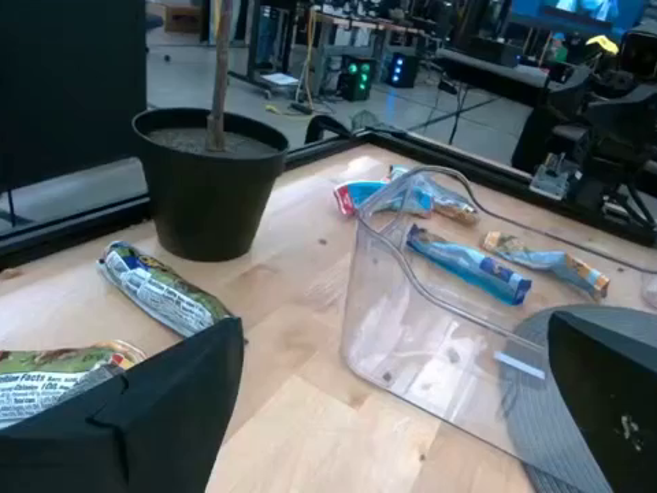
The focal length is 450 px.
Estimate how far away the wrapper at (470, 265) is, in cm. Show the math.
Actual size: about 13.2 cm
Opposite edges: (409, 231), (524, 295)
Apparent size = sqrt((524 - 409)^2 + (295 - 231)^2) = 132 px
Depth = focal length * actual size / apparent size = 450 * 13.2 / 132 = 45.0 cm
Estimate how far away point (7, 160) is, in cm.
187.9
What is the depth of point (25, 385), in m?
0.212
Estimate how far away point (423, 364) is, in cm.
33.0
